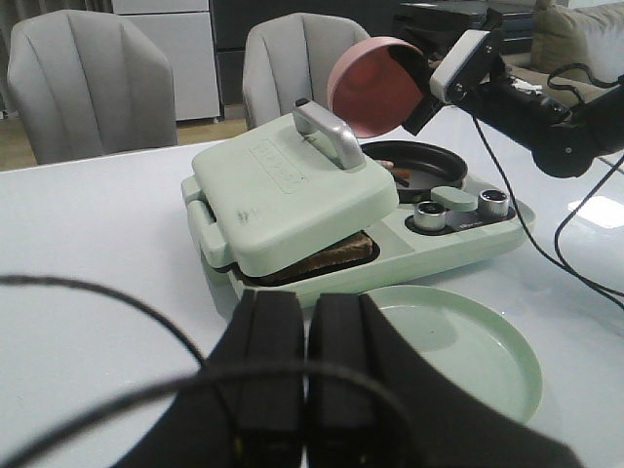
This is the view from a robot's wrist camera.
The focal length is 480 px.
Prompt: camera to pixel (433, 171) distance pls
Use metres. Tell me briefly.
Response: It's about 0.653 meters away.

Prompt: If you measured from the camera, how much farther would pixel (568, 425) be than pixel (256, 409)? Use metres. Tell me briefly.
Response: By about 0.298 meters.

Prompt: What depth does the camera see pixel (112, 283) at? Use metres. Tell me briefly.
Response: It's 0.536 meters away.

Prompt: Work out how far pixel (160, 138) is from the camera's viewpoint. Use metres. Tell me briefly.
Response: It's roughly 1.690 meters from the lens.

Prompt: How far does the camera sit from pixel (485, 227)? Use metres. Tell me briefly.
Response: Somewhere near 0.513 meters.

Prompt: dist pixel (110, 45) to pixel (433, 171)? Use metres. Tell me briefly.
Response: Best guess: 1.328 meters.

